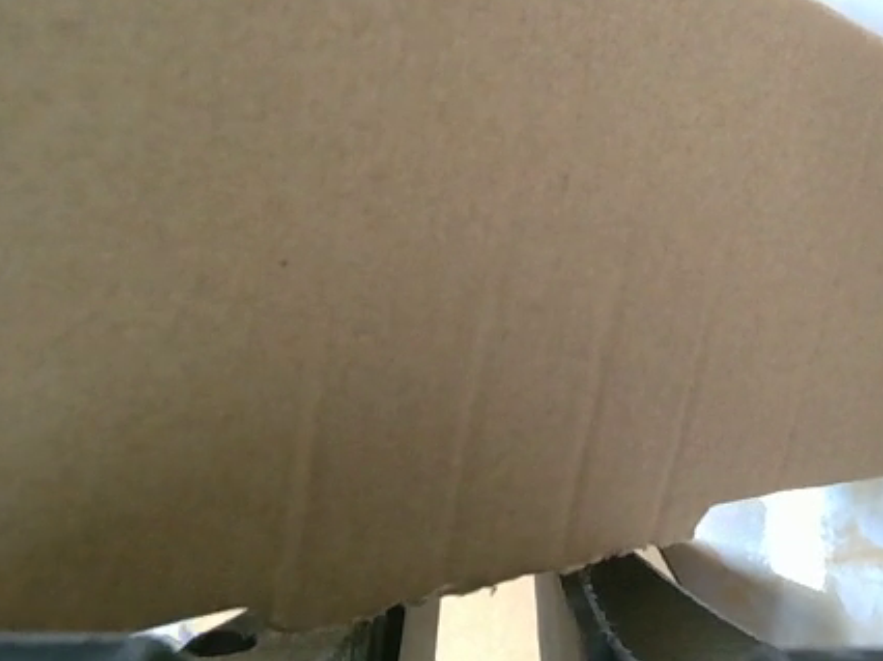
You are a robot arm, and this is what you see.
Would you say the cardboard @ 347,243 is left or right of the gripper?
For the cardboard @ 347,243, it's left.
